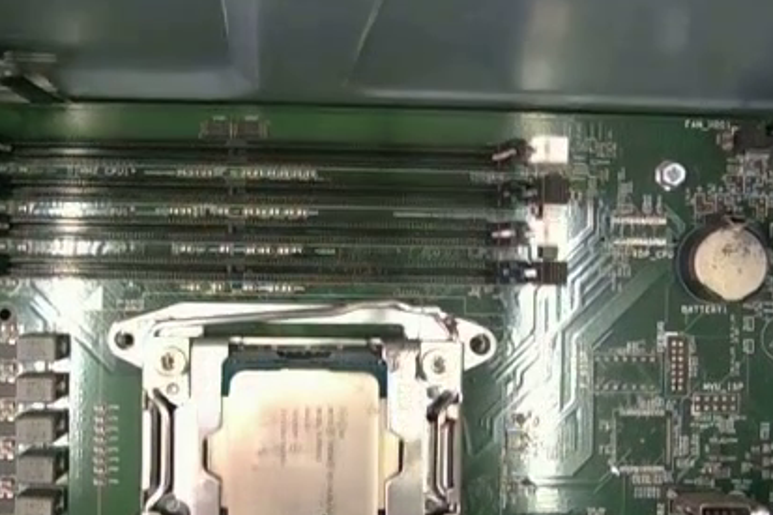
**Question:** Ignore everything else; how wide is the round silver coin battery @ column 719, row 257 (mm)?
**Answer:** Approximately 24 mm.

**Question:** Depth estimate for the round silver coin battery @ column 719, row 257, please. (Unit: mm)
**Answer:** It's about 197 mm away.

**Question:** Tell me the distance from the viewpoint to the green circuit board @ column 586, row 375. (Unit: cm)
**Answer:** Maybe 20.1 cm.

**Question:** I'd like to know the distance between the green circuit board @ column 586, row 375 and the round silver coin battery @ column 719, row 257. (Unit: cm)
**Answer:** Roughly 4.7 cm in a straight line.

